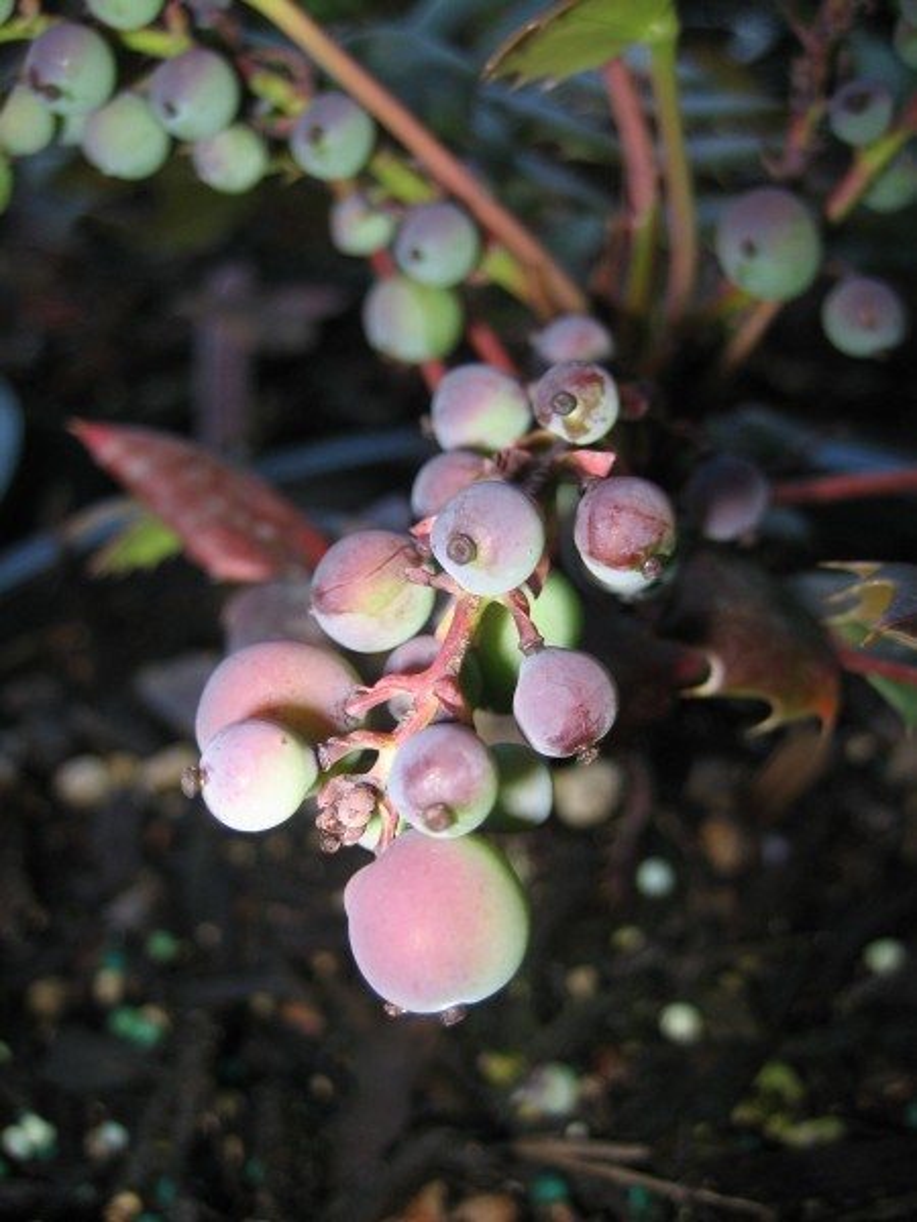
The green leaf seen at x=137, y=546 lies at roughly 21 cm from the camera.
The distance between the lens and the round fruit seen at x=437, y=921 is 13 cm.
Between the berry cluster seen at x=447, y=671 and the berry stem seen at x=675, y=182, the more distant from the lens is the berry stem.
